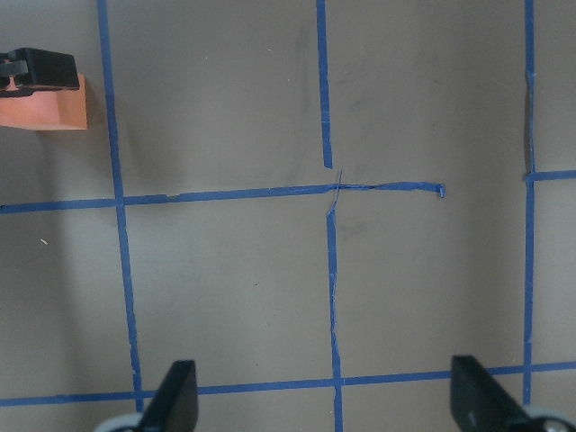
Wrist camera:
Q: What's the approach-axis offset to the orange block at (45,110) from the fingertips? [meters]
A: Still 0.265 meters.
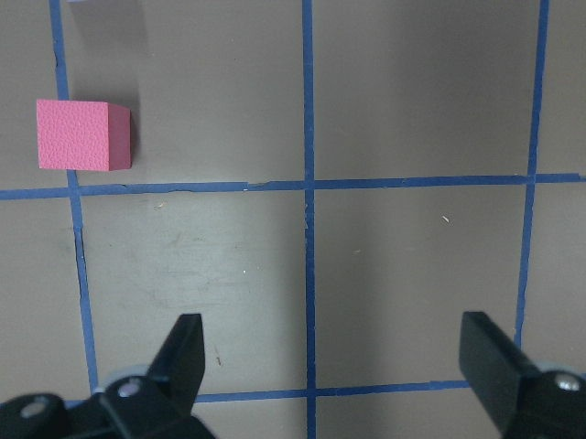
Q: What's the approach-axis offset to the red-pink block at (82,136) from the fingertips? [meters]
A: Still 0.223 meters.
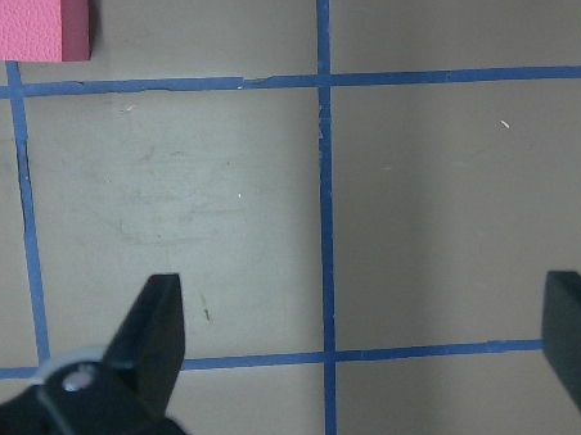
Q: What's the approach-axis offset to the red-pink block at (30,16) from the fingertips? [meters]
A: Still 0.255 meters.
